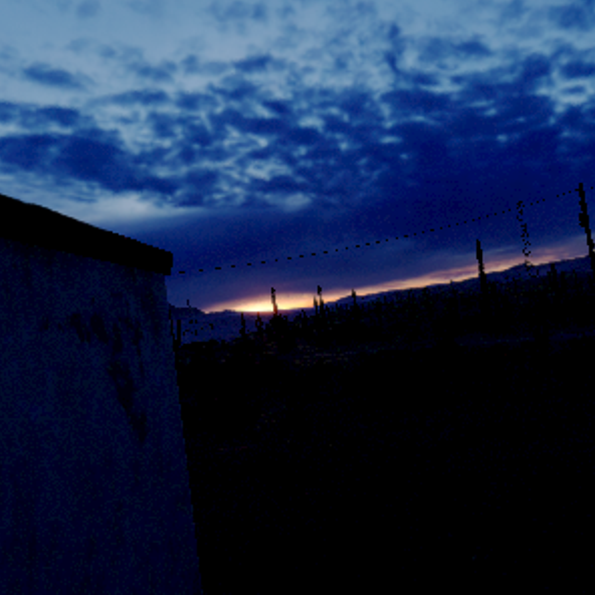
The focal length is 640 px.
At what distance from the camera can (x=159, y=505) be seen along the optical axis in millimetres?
6947

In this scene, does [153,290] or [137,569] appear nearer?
[137,569]

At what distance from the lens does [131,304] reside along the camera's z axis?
6917 millimetres

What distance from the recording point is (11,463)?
14.9 feet

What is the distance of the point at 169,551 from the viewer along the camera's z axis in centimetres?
705

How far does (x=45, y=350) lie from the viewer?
514 cm

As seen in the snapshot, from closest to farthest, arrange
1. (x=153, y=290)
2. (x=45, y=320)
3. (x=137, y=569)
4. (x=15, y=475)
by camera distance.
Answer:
(x=15, y=475) → (x=45, y=320) → (x=137, y=569) → (x=153, y=290)

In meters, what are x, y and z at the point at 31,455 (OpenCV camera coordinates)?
(-1.70, 1.02, 4.78)

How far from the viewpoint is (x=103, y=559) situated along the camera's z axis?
5604 mm

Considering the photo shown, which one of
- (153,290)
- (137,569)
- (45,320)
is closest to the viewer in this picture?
(45,320)

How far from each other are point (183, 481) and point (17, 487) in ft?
11.0

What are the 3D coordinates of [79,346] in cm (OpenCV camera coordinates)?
(-169, 37, 568)

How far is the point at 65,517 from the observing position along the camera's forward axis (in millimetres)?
5113

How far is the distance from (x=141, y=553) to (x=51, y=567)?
1.61 meters

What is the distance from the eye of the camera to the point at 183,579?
7.35m

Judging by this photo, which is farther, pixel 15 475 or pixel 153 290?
pixel 153 290

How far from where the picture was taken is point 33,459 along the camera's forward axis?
480 cm

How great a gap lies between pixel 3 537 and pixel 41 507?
0.45m

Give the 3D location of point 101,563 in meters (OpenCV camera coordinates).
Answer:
(-1.46, 2.06, 5.56)

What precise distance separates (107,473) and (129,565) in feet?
2.86

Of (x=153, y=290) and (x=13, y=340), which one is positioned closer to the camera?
(x=13, y=340)

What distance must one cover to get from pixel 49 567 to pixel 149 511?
1.88 m

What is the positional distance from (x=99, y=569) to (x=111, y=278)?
2.50m
